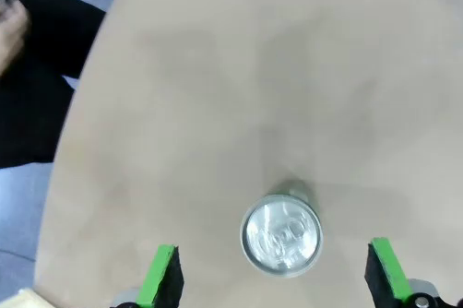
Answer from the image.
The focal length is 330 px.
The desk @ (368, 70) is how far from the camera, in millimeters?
Approximately 328mm.

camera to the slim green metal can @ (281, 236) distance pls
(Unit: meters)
It's about 0.207m away.

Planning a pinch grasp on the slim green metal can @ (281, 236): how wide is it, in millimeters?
About 52mm, judging by the image.

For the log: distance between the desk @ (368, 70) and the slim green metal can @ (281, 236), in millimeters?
206mm

